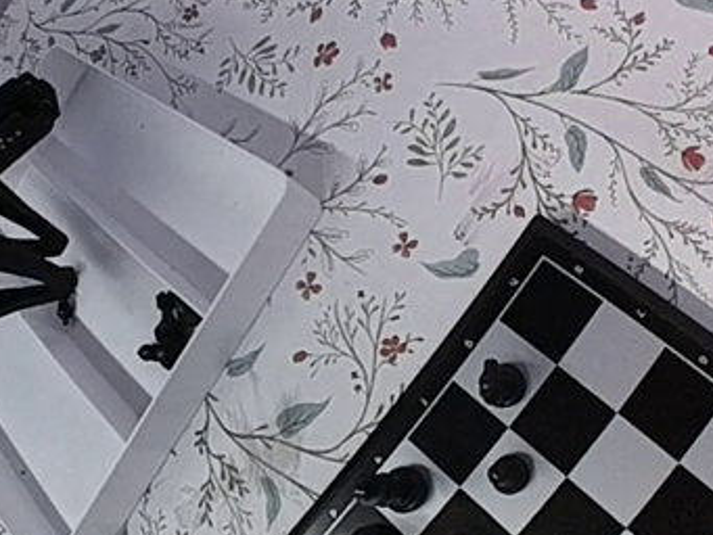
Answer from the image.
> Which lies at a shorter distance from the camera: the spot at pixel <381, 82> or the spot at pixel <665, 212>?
spot at pixel <665, 212>
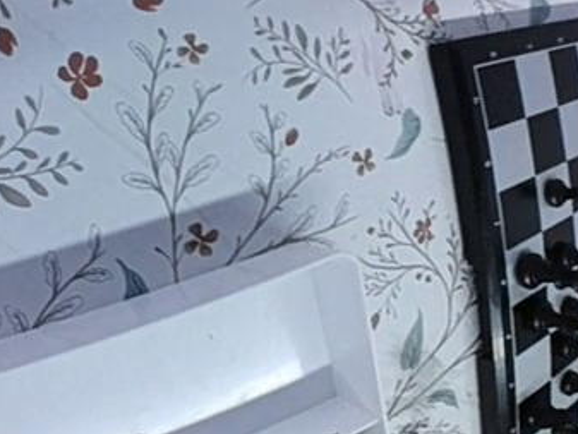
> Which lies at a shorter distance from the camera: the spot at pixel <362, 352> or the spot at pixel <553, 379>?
spot at pixel <362, 352>
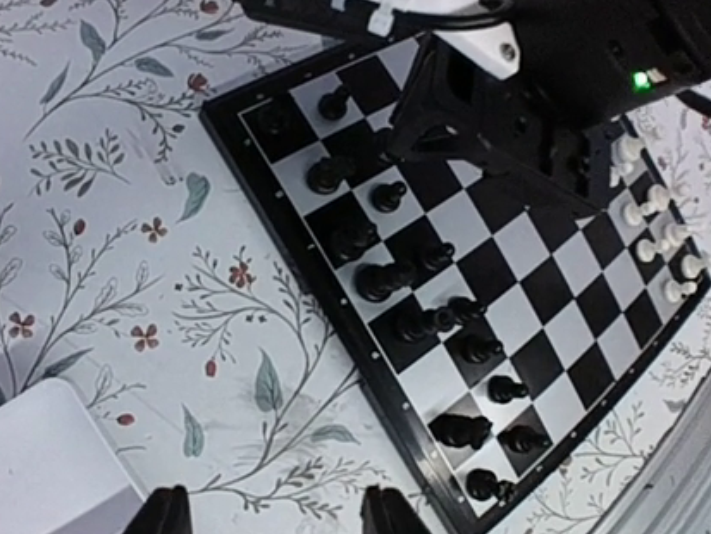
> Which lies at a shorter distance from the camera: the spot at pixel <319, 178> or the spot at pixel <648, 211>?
spot at pixel <319, 178>
